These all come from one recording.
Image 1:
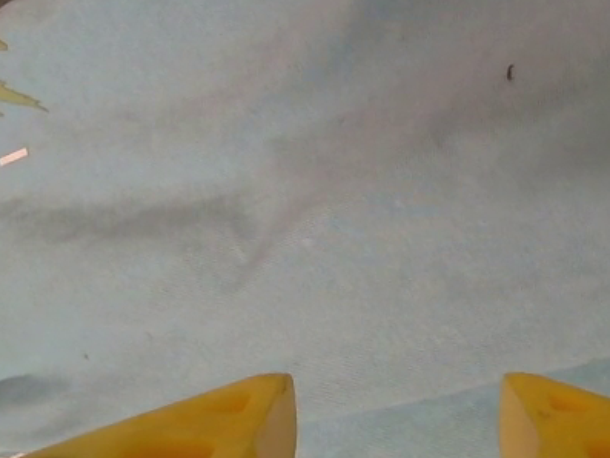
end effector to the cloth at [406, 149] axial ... 2.8 in
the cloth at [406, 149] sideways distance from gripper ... right by 0.1 in
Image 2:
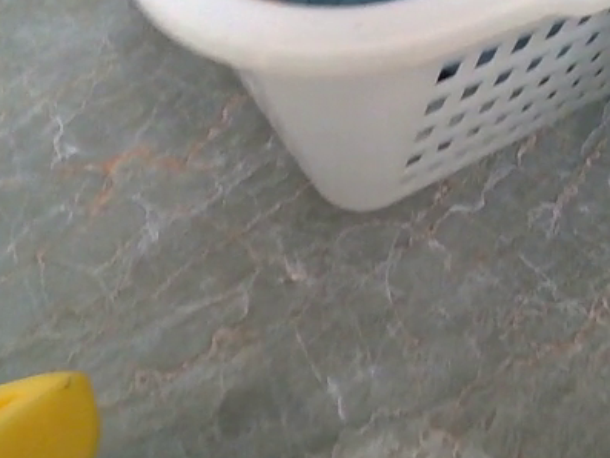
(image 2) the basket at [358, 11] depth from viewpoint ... 3.7 in
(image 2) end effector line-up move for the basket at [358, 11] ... left by 0.2 in / up by 2.1 in
